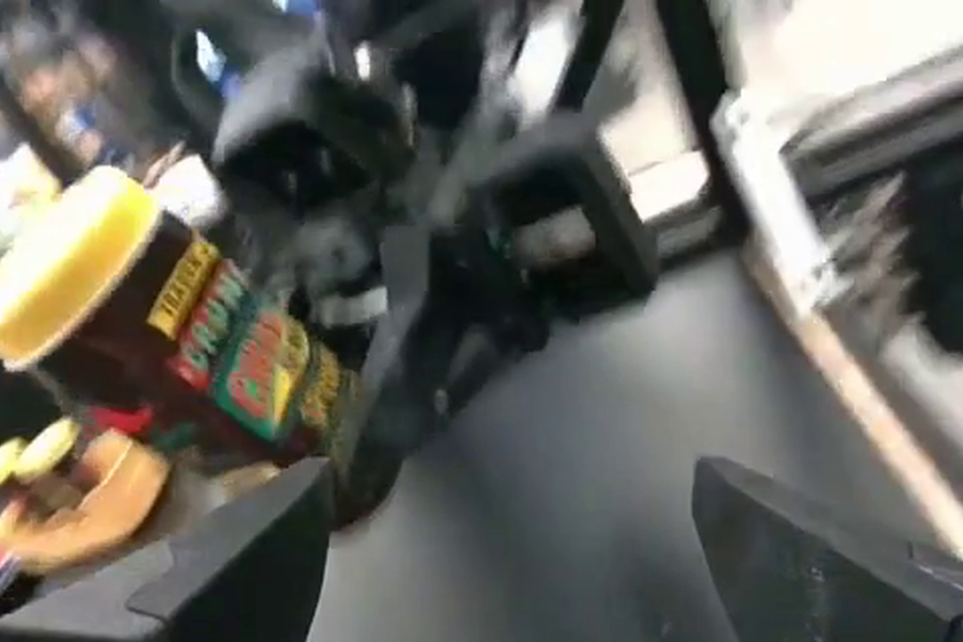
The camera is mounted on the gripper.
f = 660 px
**Question:** Would you need to subtract from the spice jar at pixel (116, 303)'s x-coordinate to reach the centre's x?
1. yes
2. no
**Answer:** 2. no

**Question:** Is the yellow lid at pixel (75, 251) closer to the left or right edge of the photo?
1. left
2. right
**Answer:** 1. left

**Question:** To hold on to the yellow lid with a single half-width crop, which side should I cut away, left or right?
1. left
2. right
**Answer:** 2. right

**Question:** Hit the spice jar sideways toward the farthest side edge of the frame. Which way is that, right or left?
1. left
2. right
**Answer:** 2. right

